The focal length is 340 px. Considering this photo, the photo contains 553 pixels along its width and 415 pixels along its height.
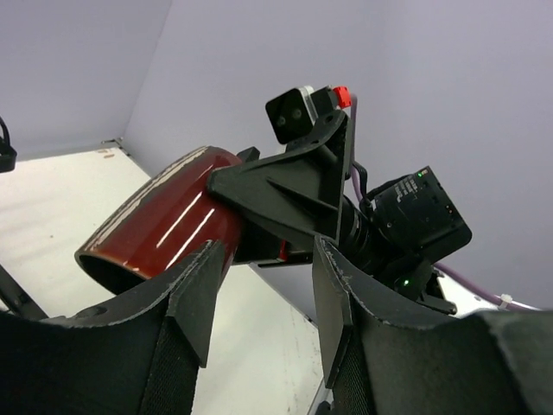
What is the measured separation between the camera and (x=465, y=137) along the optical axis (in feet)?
1.885

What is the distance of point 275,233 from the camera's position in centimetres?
18.8

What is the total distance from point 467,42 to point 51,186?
2.544ft

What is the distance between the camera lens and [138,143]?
0.872m

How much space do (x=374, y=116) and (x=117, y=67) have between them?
21.72 inches

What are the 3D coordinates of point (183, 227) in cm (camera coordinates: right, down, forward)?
(-4.3, 0.8, 14.9)

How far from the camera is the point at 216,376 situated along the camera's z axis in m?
0.530

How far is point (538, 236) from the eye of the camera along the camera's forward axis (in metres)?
0.571

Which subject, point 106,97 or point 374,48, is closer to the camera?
point 374,48

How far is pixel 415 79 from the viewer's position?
22.90 inches

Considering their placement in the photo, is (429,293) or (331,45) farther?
(331,45)

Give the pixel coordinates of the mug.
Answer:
(164, 225)

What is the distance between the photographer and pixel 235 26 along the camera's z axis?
0.685m

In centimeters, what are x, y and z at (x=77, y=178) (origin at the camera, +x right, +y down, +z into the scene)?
(-41.8, -6.4, 68.2)

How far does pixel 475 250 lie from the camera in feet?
2.020

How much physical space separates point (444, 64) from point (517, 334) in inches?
24.95

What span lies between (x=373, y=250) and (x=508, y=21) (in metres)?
0.474

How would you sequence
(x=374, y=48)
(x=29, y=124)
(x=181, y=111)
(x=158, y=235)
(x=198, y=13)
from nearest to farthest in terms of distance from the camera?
(x=158, y=235)
(x=374, y=48)
(x=29, y=124)
(x=198, y=13)
(x=181, y=111)
